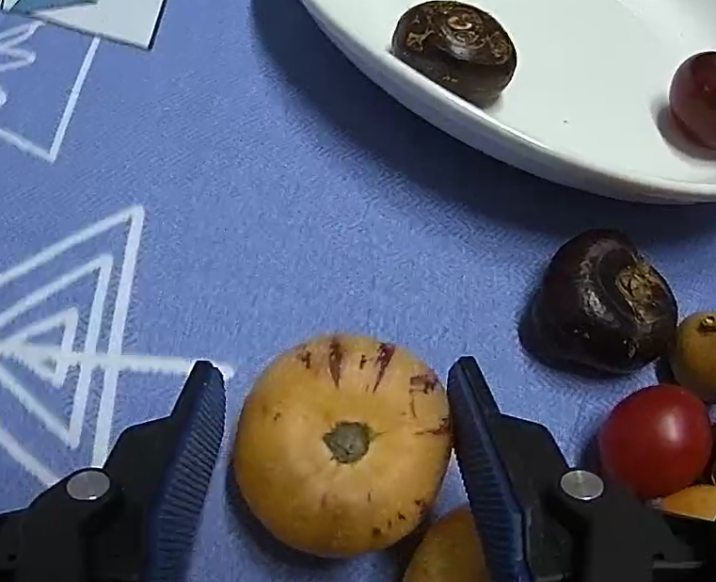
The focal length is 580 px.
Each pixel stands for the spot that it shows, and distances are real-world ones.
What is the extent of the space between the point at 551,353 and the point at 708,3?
248mm

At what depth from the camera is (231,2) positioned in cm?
21.6

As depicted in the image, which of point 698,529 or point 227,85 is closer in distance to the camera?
point 698,529

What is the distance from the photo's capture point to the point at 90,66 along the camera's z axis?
18.6 cm

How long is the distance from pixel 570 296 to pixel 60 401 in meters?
0.133

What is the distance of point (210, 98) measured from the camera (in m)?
0.186

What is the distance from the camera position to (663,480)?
0.407 ft

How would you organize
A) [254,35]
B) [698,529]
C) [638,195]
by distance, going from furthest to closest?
[254,35] > [638,195] > [698,529]

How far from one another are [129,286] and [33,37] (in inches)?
5.00

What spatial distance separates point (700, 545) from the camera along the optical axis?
0.070 metres

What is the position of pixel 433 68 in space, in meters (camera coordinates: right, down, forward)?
(0.025, -0.072, 0.178)

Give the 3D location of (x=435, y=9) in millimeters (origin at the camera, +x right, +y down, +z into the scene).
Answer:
(28, -96, 182)

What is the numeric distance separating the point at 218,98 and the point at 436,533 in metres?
0.153

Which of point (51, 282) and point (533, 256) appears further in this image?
point (533, 256)

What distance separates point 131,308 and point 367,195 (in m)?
0.078

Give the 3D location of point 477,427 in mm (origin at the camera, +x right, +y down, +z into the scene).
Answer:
(21, 24, 99)

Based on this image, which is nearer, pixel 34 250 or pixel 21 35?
pixel 34 250

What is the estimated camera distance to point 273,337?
148 mm

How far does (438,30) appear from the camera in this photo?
0.582 feet

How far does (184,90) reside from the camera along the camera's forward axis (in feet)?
0.611

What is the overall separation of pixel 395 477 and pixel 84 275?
0.099 metres

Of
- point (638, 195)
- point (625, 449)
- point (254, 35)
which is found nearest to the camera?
point (625, 449)

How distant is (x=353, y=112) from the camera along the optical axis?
19.3 centimetres
